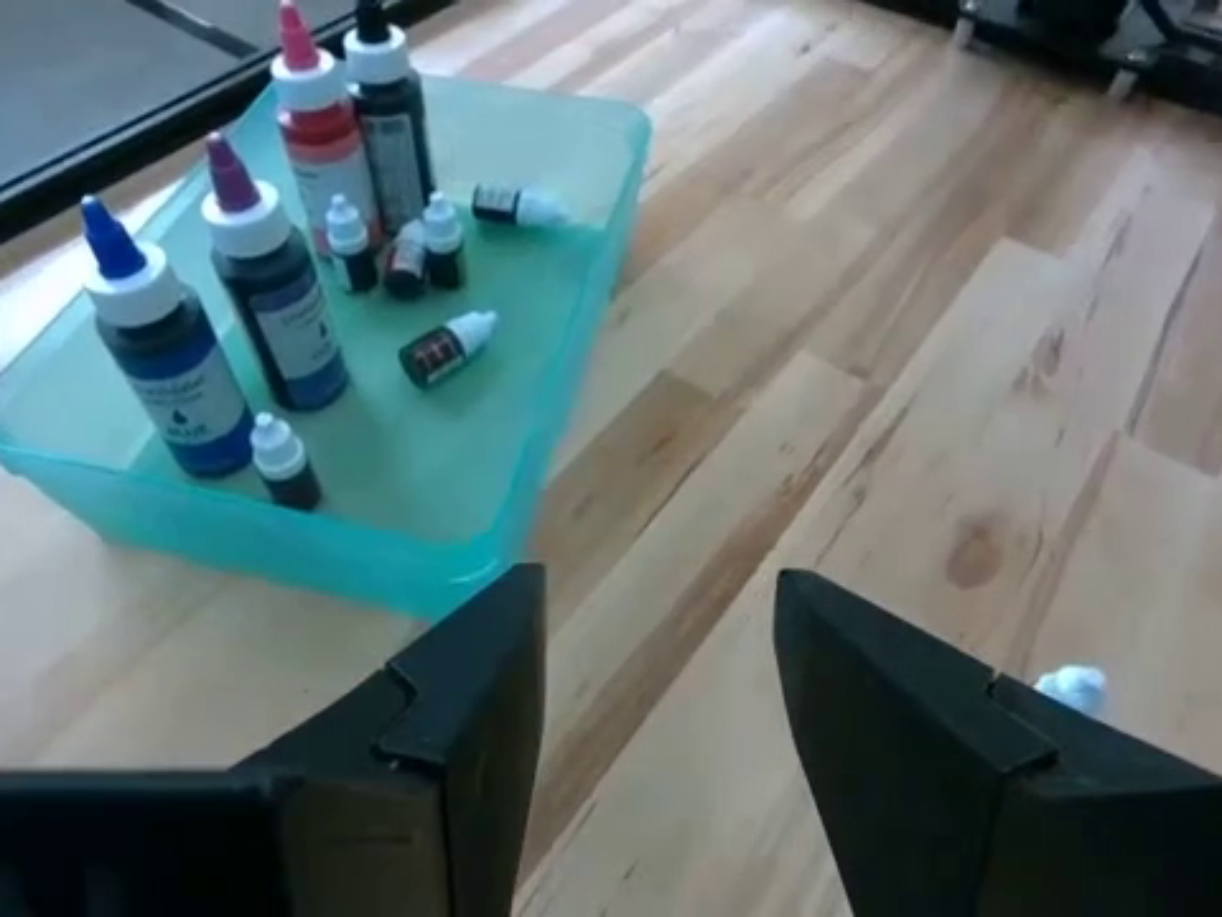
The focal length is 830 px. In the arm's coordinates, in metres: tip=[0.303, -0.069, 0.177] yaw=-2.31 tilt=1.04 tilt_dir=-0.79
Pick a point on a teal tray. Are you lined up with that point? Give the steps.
Teal tray: pixel (431, 457)
Spot straight below the gripper: (584, 908)
Error right in the picture ≈ -0.067 m
Error up in the picture ≈ 0.167 m
Picture right, in the arm's axes = (cos(yaw), sin(yaw)) = (cos(-2.31), sin(-2.31)) = (-0.674, -0.739)
Picture up, in the arm's axes = (-sin(yaw), cos(yaw)) = (0.739, -0.674)
Move = error right · picture right + error up · picture up = -0.067 · (-0.674, -0.739) + 0.167 · (0.739, -0.674) = (0.169, -0.063) m
New position = tip + move = (0.303, -0.069) + (0.169, -0.063) = (0.472, -0.132) m
Length of the move = √(0.169² + (-0.063)²) = 0.180 m
Lined up (within 0.02 m)? 0.180 ≥ 0.02, so no
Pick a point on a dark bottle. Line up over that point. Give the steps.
Dark bottle: pixel (385, 87)
Spot straight below the gripper: (584, 908)
Error right in the picture ≈ -0.099 m
Error up in the picture ≈ 0.303 m
Picture right, in the arm's axes = (cos(yaw), sin(yaw)) = (cos(-2.31), sin(-2.31)) = (-0.674, -0.739)
Picture up, in the arm's axes = (-sin(yaw), cos(yaw)) = (0.739, -0.674)
Move = error right · picture right + error up · picture up = -0.099 · (-0.674, -0.739) + 0.303 · (0.739, -0.674) = (0.291, -0.131) m
New position = tip + move = (0.303, -0.069) + (0.291, -0.131) = (0.594, -0.200) m
Length of the move = √(0.291² + (-0.131)²) = 0.319 m
Lined up before the move (within 0.02 m)? 0.319 ≥ 0.02, so no
